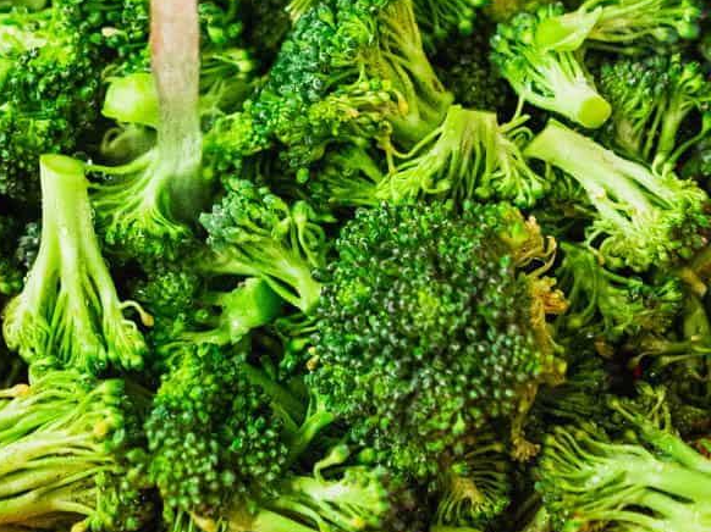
20 centimetres: is the broccoli seen at (436,330) farther than that from the camera?
=> yes
Kindly provide the distance between the broccoli seen at (436,330) and the spot at pixel (138,517). Measure in cm. Leave out the unit.
=> 7.1
Can you measure the spot at pixel (458,511) to the spot at pixel (423,461), in cm? Leave out the unit.
=> 2.2
